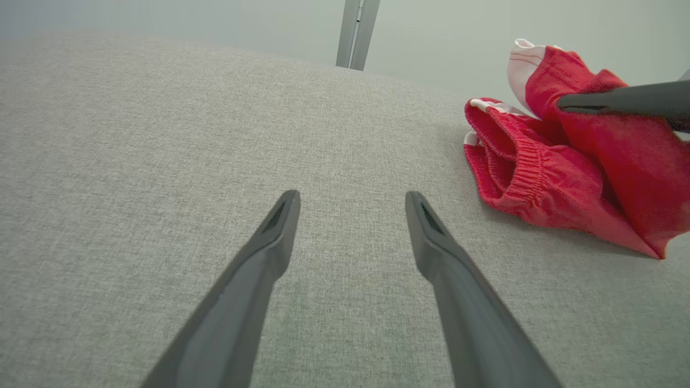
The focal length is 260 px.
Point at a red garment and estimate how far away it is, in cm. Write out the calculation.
Position in the image: (540, 182)
Edges: (544, 226), (573, 150)
Apparent span = sqrt((573 - 544)^2 + (226 - 150)^2) = 81 px
Physical span ≈ 5.7 cm
Depth = focal length * physical span / apparent span = 260 * 5.7 / 81 = 18.3 cm
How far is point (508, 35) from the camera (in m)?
0.631
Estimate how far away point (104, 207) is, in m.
0.149
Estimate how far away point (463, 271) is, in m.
0.070
